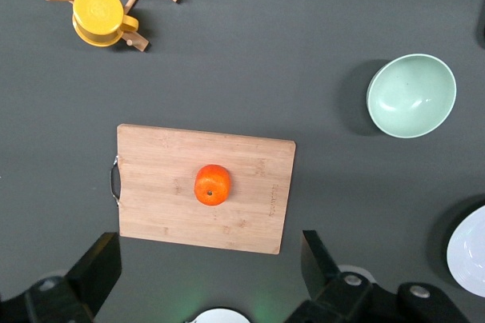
Q: On a mirror-reversed display of this view, which side of the yellow cup would the orange located at (211,187) show up on, right or left?
A: left
Q: Would a coin placed midway between the yellow cup and the orange located at (211,187) be on the right of the orange located at (211,187) in the photo?
A: no
Q: After a pan to centre the wooden cutting board located at (160,159) that stops halfway, on which side of centre does the wooden cutting board located at (160,159) remain, right or left?
A: left
Q: If the gripper ignored the item closer to the image's bottom edge, which of the yellow cup or the orange located at (211,187) would it pick?
A: the yellow cup
